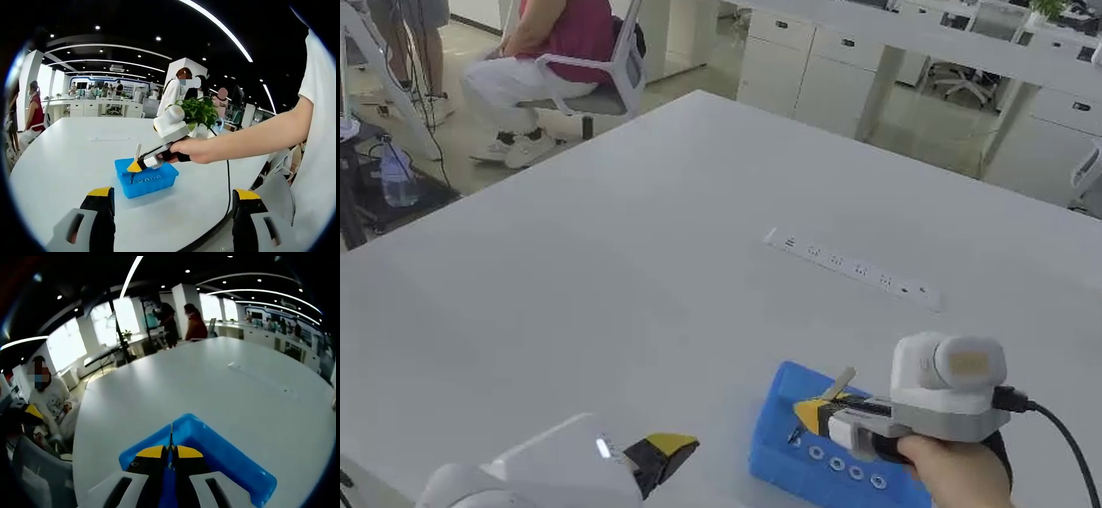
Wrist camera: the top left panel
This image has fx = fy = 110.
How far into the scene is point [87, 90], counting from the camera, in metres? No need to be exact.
3.69m
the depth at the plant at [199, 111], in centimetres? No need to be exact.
75cm
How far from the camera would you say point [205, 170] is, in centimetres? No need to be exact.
46cm
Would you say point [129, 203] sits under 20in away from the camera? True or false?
true
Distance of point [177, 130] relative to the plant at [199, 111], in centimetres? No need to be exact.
57cm
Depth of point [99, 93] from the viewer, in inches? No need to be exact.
160in
